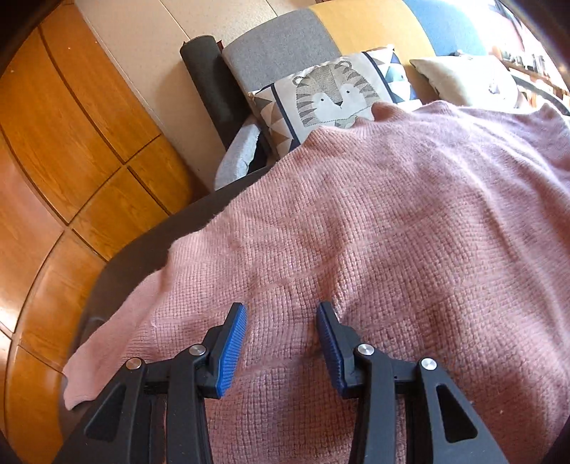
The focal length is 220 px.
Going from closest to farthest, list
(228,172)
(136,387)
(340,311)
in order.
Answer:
(136,387)
(340,311)
(228,172)

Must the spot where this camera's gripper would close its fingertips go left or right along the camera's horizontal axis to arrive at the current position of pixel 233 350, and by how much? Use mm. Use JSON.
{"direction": "left", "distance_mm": 19}

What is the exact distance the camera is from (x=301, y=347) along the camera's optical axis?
0.102 meters

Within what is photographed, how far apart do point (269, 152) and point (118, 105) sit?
76.4 cm

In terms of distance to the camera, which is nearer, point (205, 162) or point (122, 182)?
point (122, 182)

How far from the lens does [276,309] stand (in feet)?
0.398

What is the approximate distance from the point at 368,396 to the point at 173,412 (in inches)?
2.18

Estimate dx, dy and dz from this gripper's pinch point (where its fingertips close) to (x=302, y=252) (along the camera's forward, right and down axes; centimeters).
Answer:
(1.0, 1.5, -3.2)

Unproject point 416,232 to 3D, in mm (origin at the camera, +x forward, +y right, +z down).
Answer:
(111, 81, -10)

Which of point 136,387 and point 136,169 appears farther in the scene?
point 136,169

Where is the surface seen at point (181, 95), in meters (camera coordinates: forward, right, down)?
(0.808, -0.482, -0.759)

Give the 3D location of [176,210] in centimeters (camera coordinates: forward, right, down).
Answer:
(93.3, -48.0, -17.9)

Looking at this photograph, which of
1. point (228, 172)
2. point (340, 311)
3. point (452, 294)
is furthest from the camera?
point (228, 172)

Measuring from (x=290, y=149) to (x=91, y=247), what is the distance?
0.714m

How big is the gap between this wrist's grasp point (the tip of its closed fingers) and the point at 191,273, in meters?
0.073

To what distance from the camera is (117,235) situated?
626 mm

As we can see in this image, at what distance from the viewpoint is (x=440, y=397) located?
0.047 m

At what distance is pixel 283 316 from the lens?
0.118 m

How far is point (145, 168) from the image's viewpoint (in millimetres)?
791

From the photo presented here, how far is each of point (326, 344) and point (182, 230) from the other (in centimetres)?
27.7

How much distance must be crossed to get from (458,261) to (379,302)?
0.159 ft

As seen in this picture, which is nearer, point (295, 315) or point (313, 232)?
point (295, 315)

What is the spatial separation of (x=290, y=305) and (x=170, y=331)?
80 mm

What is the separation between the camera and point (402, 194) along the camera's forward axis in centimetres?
13.4

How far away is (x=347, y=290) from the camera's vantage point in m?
0.110

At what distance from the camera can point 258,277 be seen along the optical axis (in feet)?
0.462

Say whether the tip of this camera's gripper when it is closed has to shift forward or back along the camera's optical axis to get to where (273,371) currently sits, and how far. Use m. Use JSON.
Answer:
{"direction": "back", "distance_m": 0.034}
